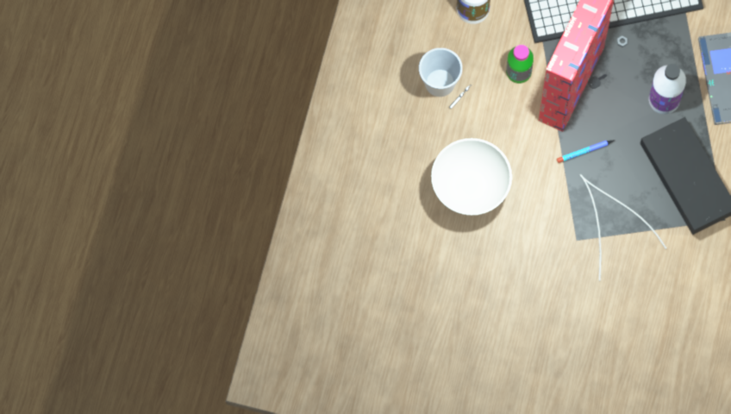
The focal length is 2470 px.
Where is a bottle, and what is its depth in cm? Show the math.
Location: (667, 89)
Endpoints: (652, 84), (682, 92)
Span in the image = sqrt((682 - 652)^2 + (92 - 84)^2) = 31 px
Real span: about 6.2 cm
Distance from the camera = focal length * real span / span in the image = 2470 * 6.2 / 31 = 494.0 cm
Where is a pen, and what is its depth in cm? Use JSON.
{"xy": [584, 151], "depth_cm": 500.0}
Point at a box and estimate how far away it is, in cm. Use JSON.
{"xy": [574, 61], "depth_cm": 475.0}
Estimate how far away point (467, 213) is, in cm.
491.1
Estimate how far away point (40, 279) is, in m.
5.60
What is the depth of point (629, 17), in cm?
508.1
